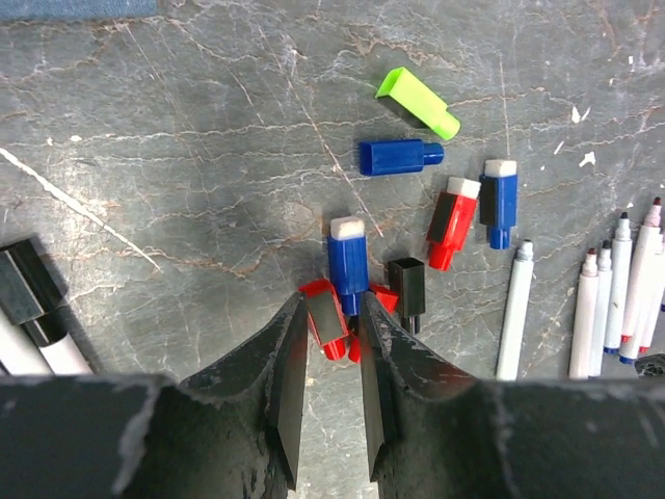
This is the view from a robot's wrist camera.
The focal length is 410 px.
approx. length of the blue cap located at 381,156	3.5 centimetres
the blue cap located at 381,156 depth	15.3 centimetres
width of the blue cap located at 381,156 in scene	1.3 centimetres
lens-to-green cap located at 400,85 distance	14.9 centimetres
